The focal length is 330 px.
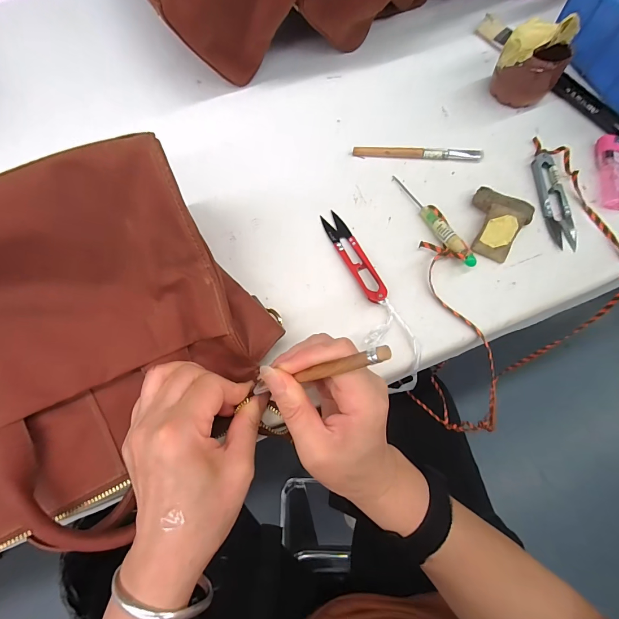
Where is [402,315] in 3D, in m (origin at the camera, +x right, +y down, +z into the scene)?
(0.080, 0.006, 0.285)

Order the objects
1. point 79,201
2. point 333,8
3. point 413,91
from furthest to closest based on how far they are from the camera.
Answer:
point 413,91
point 333,8
point 79,201

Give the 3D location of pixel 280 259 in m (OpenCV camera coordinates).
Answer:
(-0.027, -0.045, 0.305)

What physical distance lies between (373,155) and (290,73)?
0.506 feet

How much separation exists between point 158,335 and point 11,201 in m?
0.116

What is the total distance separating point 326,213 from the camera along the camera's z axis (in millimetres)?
320

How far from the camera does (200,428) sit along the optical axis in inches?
7.41

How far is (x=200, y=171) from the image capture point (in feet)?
1.122

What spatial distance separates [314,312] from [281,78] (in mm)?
291

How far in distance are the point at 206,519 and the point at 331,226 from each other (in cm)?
24.9

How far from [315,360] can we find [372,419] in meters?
0.047

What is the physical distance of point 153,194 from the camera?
0.214 meters

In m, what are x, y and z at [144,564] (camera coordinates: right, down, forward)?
(-0.092, 0.143, 0.178)

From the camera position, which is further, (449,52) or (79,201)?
(449,52)

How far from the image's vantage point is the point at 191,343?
0.250 m

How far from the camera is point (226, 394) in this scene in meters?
0.216

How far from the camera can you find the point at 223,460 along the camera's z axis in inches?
7.93

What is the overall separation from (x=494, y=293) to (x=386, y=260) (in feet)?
0.318

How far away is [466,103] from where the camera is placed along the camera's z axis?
0.371m

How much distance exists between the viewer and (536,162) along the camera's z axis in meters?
0.333

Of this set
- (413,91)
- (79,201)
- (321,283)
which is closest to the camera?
(79,201)

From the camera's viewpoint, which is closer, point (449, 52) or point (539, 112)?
point (539, 112)

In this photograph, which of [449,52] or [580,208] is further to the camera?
[449,52]
